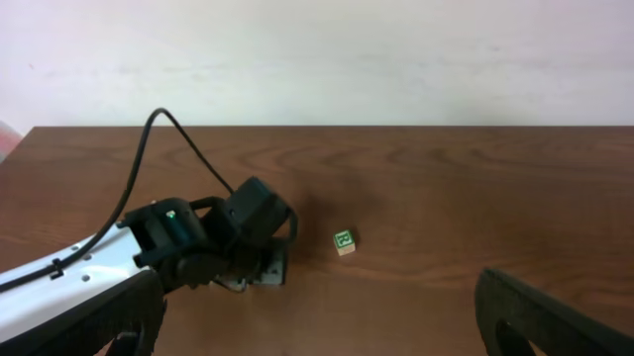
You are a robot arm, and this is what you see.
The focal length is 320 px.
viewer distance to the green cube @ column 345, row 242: 54.6cm
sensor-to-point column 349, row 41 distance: 61.3cm
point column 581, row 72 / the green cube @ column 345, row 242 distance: 52.2cm
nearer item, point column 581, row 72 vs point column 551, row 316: point column 551, row 316
